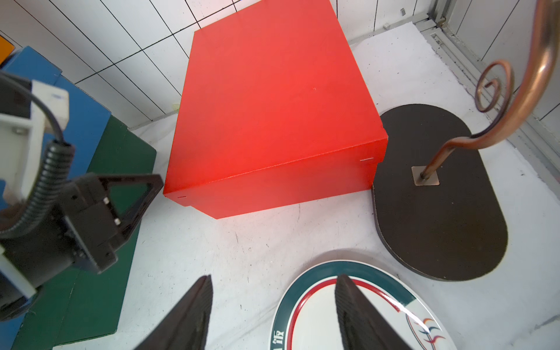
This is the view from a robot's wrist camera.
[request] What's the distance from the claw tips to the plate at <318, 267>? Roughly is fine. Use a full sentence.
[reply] The separation between the fingertips and the plate at <318, 267> measures 17 cm.
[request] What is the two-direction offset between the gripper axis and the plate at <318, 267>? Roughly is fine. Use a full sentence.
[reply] To line the gripper up with the plate at <318, 267> in its own frame, it should move 5 cm right and 12 cm down.
